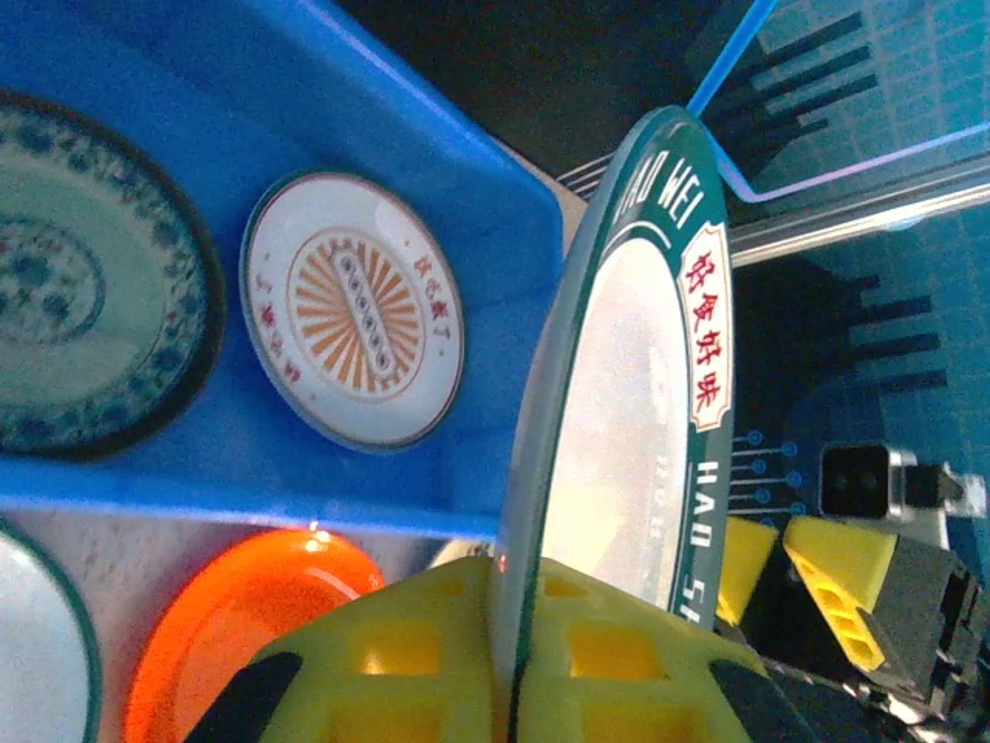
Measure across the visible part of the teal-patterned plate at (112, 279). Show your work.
True span ≈ 14.0 cm
Edge pixels: (112, 132), (112, 451)
Apparent span = 451 - 132 = 319 px
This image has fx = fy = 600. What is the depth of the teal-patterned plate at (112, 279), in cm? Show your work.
Distance from the camera = focal length * true span / apparent span = 600 * 14.0 / 319 = 26.3 cm
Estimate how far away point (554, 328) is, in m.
0.077
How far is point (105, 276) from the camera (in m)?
0.267
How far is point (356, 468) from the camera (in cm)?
36.8
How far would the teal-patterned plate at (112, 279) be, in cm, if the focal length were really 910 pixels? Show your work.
Distance from the camera = focal length * true span / apparent span = 910 * 14.0 / 319 = 39.9 cm
